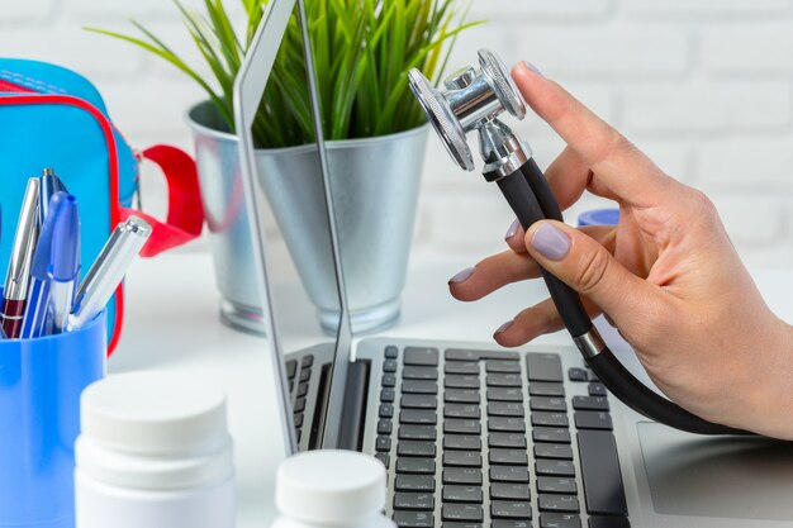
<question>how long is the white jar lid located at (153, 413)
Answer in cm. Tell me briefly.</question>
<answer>Roughly 5.2 centimeters at its longest.</answer>
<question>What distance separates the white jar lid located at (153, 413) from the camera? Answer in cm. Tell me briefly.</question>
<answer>Maybe 65.3 centimeters.</answer>
